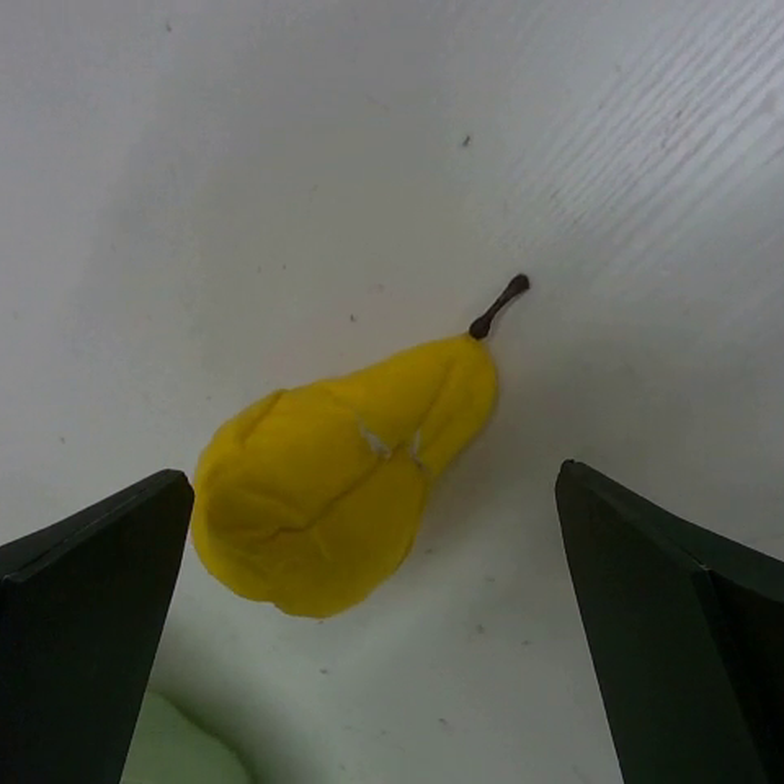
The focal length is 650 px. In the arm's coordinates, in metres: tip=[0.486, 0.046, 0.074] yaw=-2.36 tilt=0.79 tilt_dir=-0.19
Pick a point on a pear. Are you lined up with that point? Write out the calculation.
Pear: at (312, 482)
Where the gripper would land if lowered vertically: (409, 457)
Offset right in the image ≈ -0.013 m
Offset up in the image ≈ -0.001 m
Image right, in the arm's axes = (cos(yaw), sin(yaw)) = (cos(-2.36), sin(-2.36)) = (-0.710, -0.704)
Image up, in the arm's axes = (-sin(yaw), cos(yaw)) = (0.704, -0.710)
Move = offset right · image right + offset up · image up = -0.013 · (-0.710, -0.704) + (-0.001) · (0.704, -0.710) = (0.009, 0.010) m
Goal = tip + move = (0.486, 0.046) + (0.009, 0.010) = (0.495, 0.056) m
Length of the move = √(0.009² + 0.010²) = 0.013 m
Lined up (within 0.02 m)? 0.013 < 0.02, so yes
